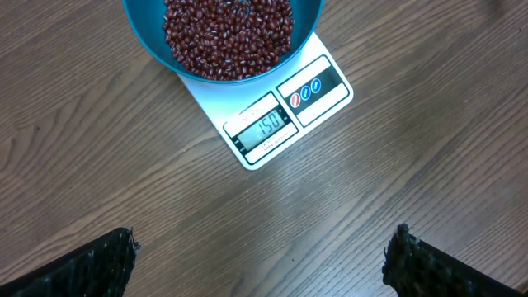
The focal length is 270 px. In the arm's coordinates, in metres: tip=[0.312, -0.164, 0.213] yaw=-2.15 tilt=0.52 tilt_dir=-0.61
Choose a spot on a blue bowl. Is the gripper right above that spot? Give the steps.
Blue bowl: pixel (151, 16)
Spot straight below the gripper: (260, 189)
Gap right in the image ~ -0.106 m
Gap up in the image ~ 0.167 m
Image right, in the arm's axes = (cos(yaw), sin(yaw)) = (cos(-2.15), sin(-2.15)) = (-0.547, -0.837)
Image up, in the arm's axes = (-sin(yaw), cos(yaw)) = (0.837, -0.547)
Move = gap right * image right + gap up * image up = -0.106 * (-0.547, -0.837) + 0.167 * (0.837, -0.547) = (0.198, -0.003) m
New position = tip + move = (0.312, -0.164) + (0.198, -0.003) = (0.510, -0.167) m
Length of the move = sqrt(0.198**2 + (-0.003)**2) = 0.198 m
Lined up (within 0.02 m)? 0.198 >= 0.02, so no
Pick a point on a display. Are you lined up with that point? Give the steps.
Display: pixel (261, 130)
Spot straight below the gripper: (260, 189)
Gap right in the image ~ 0.000 m
Gap up in the image ~ 0.068 m
Image right, in the arm's axes = (cos(yaw), sin(yaw)) = (cos(-2.15), sin(-2.15)) = (-0.547, -0.837)
Image up, in the arm's axes = (-sin(yaw), cos(yaw)) = (0.837, -0.547)
Move = gap right * image right + gap up * image up = 0.000 * (-0.547, -0.837) + 0.068 * (0.837, -0.547) = (0.057, -0.037) m
New position = tip + move = (0.312, -0.164) + (0.057, -0.037) = (0.369, -0.201) m
Length of the move = sqrt(0.057**2 + (-0.037)**2) = 0.068 m
Lined up (within 0.02 m)? 0.068 >= 0.02, so no
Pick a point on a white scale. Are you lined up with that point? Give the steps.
White scale: pixel (265, 111)
Spot straight below the gripper: (260, 189)
Gap right in the image ~ 0.004 m
Gap up in the image ~ 0.089 m
Image right, in the arm's axes = (cos(yaw), sin(yaw)) = (cos(-2.15), sin(-2.15)) = (-0.547, -0.837)
Image up, in the arm's axes = (-sin(yaw), cos(yaw)) = (0.837, -0.547)
Move = gap right * image right + gap up * image up = 0.004 * (-0.547, -0.837) + 0.089 * (0.837, -0.547) = (0.072, -0.052) m
New position = tip + move = (0.312, -0.164) + (0.072, -0.052) = (0.384, -0.216) m
Length of the move = sqrt(0.072**2 + (-0.052)**2) = 0.089 m
Lined up (within 0.02 m)? 0.089 >= 0.02, so no
